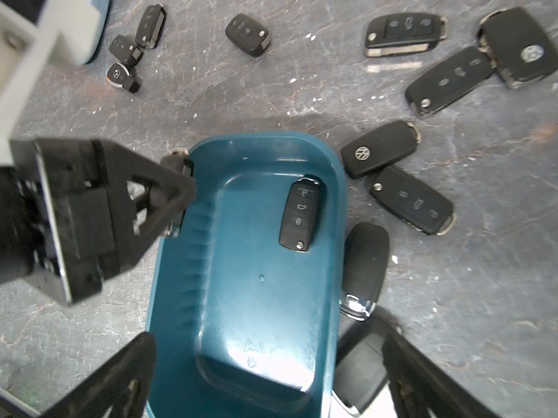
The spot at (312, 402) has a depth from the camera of 0.207 m.
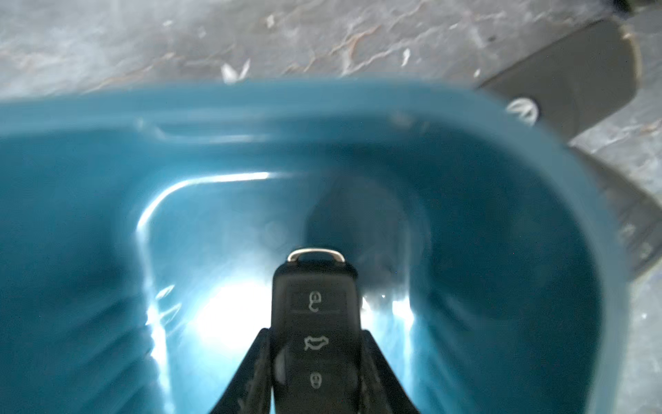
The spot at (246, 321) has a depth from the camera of 0.114 m.
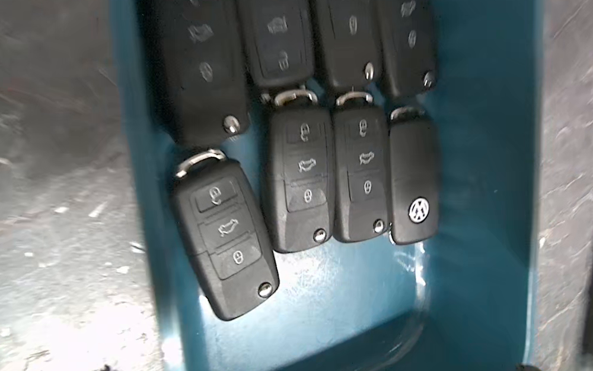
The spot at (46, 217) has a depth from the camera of 0.159 m.
